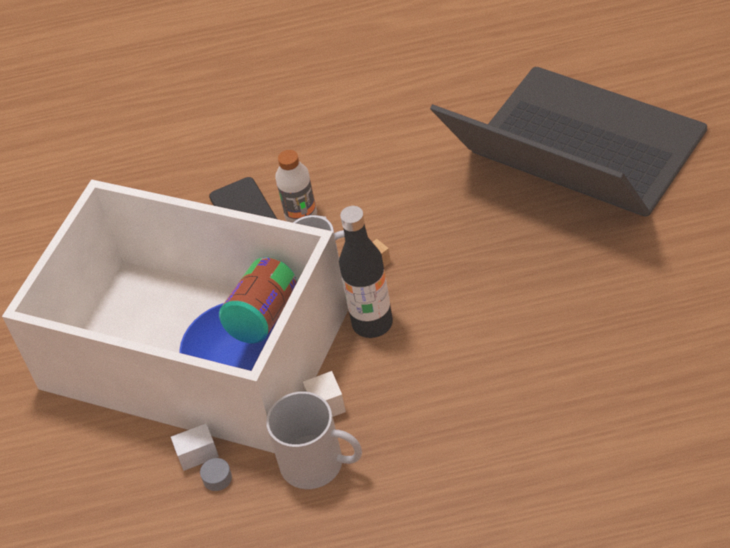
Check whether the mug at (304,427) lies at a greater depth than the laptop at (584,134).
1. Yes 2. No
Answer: 2
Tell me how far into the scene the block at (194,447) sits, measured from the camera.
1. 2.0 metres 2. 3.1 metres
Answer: 1
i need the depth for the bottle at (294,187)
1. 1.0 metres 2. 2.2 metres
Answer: 2
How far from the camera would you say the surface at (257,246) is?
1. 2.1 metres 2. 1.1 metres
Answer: 1
